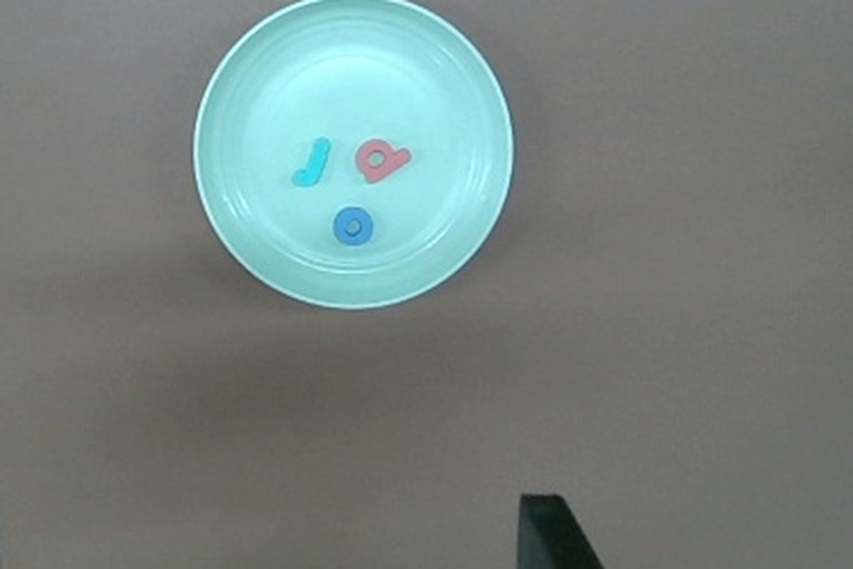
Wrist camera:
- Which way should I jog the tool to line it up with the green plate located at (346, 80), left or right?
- The green plate located at (346, 80)? right.
